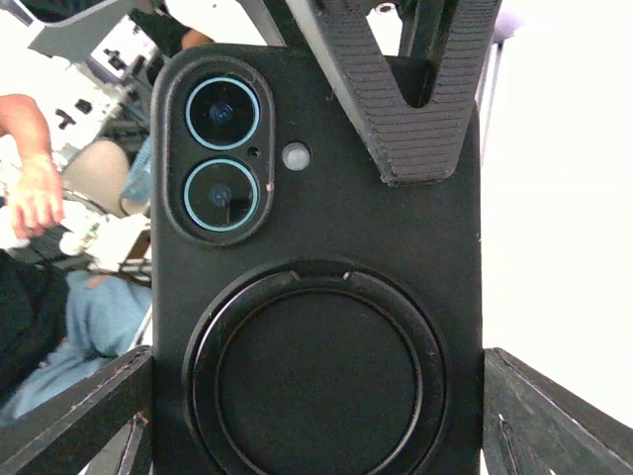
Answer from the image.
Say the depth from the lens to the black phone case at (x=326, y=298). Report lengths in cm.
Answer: Around 8.1 cm.
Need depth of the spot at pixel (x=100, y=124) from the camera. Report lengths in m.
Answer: 2.731 m from the camera.
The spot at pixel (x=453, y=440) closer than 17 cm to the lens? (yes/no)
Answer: yes
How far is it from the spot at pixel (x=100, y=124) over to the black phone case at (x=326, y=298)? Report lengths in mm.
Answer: Roughly 3170 mm in a straight line.
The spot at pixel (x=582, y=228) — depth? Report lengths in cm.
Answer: Estimated at 32.5 cm.
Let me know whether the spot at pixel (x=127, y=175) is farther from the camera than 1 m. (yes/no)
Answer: yes
